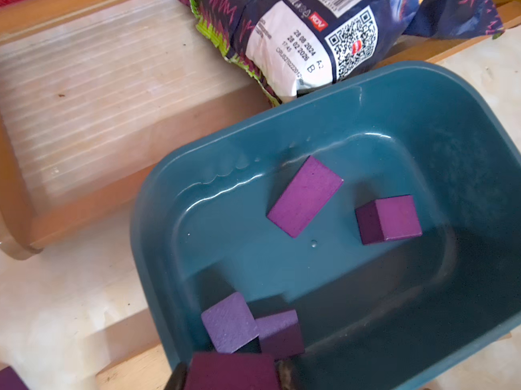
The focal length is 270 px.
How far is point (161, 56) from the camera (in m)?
0.245
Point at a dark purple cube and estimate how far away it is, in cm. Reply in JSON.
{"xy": [386, 218], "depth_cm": 19.5}
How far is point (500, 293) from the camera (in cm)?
17.0
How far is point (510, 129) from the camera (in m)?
0.252
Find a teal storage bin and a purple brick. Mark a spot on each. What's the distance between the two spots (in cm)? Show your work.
Teal storage bin: pixel (402, 305), depth ≈ 21.1 cm
Purple brick: pixel (314, 184), depth ≈ 19.2 cm
Offset in the image plane ≈ 11.5 cm
Depth offset = 21.1 - 19.2 = 1.9 cm
Total distance = sqrt(offset in the image plane^2 + depth offset^2) = sqrt(11.5^2 + 1.9^2) = 11.7 cm
